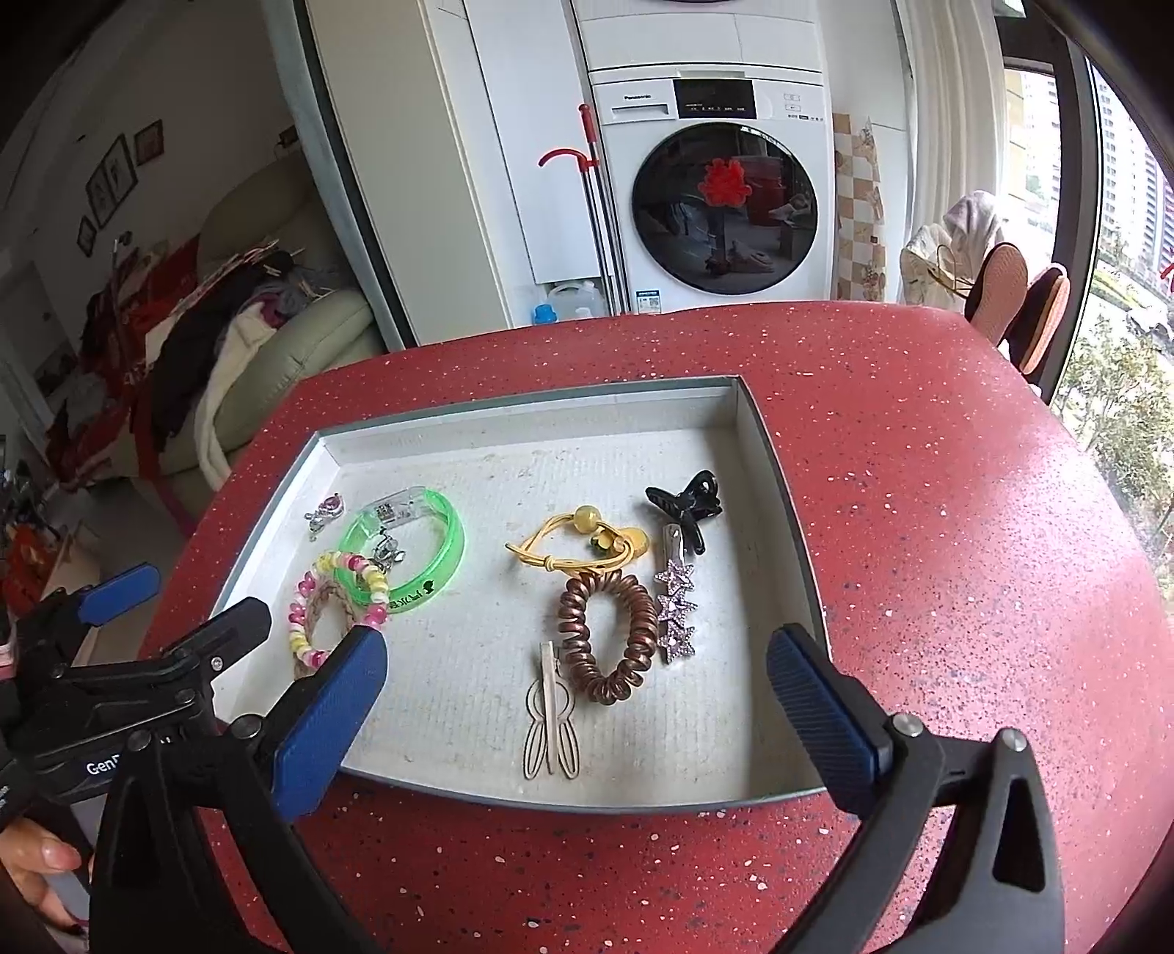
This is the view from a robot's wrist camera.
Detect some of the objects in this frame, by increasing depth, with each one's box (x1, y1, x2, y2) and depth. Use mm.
1. brown spiral hair tie: [558, 570, 658, 705], 164 mm
2. white shallow box: [214, 378, 827, 812], 167 mm
3. star hair clip: [655, 523, 697, 664], 169 mm
4. yellow hair tie: [506, 505, 649, 576], 197 mm
5. black hair claw clip: [646, 470, 722, 555], 202 mm
6. colorful beaded bracelet: [288, 550, 388, 671], 209 mm
7. green plastic bracelet: [335, 487, 465, 613], 241 mm
8. small silver pink charm: [304, 492, 345, 542], 261 mm
9. white washing machine: [592, 65, 836, 313], 862 mm
10. green sofa: [112, 153, 386, 518], 977 mm

